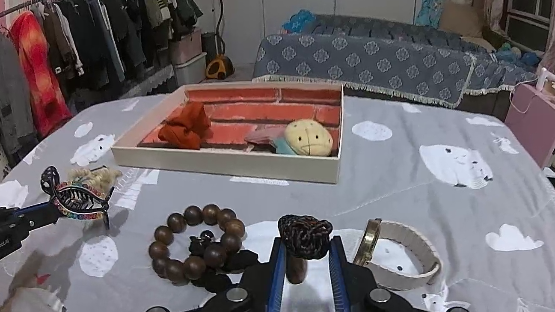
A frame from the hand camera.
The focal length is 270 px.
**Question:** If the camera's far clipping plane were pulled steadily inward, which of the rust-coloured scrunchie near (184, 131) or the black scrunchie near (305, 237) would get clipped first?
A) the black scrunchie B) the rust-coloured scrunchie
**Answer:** B)

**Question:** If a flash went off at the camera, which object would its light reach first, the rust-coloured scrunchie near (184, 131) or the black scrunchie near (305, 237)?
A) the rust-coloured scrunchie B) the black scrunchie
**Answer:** B)

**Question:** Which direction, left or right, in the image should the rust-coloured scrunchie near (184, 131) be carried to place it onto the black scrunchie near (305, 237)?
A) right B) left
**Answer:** A)

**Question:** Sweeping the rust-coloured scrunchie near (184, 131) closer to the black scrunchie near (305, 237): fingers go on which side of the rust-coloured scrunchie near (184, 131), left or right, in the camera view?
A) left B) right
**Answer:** A)

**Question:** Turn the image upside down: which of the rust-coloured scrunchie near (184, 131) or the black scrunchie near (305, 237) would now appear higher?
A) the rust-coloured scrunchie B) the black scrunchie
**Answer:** B)

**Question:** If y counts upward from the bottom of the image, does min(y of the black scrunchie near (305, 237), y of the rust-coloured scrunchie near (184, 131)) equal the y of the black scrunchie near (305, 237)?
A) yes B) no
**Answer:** A)

